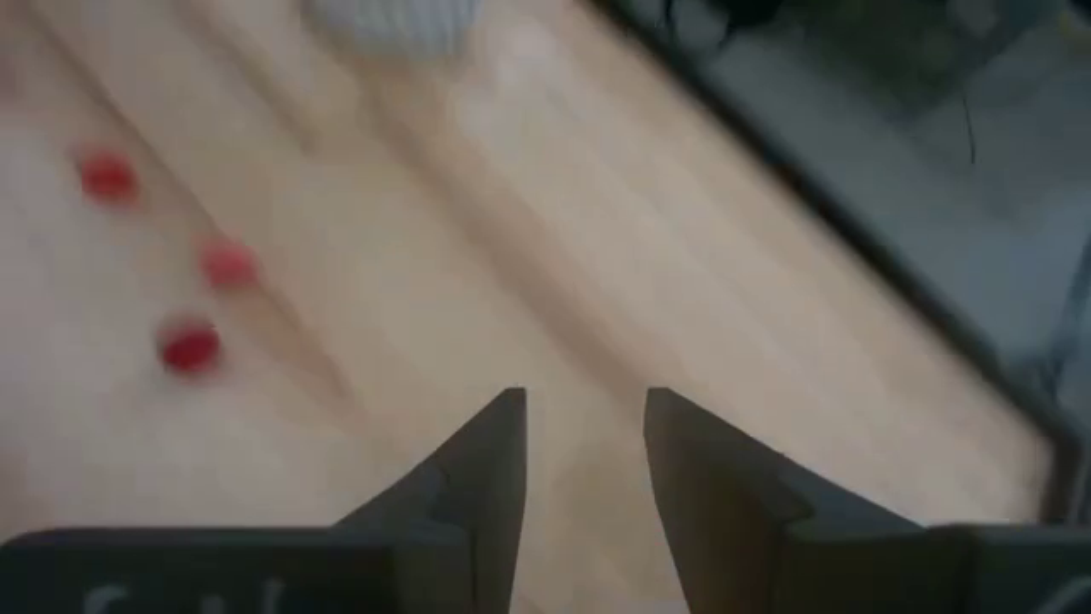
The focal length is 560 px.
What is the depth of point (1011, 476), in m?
0.426
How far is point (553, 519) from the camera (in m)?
0.296
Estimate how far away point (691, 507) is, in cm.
8.4
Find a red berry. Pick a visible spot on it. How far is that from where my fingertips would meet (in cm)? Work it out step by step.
Where the fingertips would meet: at (594, 404), depth ≈ 10.9 cm
Red berry: at (191, 348), depth ≈ 26.2 cm
Ahead = object depth - fingertip depth = 26.2 - 10.9 = 15.3 cm
Right of the fingertips ≈ -17.7 cm
Down from the fingertips ≈ 0.0 cm
Total distance = √(ahead² + right² + down²) = √(15.3² + (-17.7)² + 0.0²) = 23.4 cm
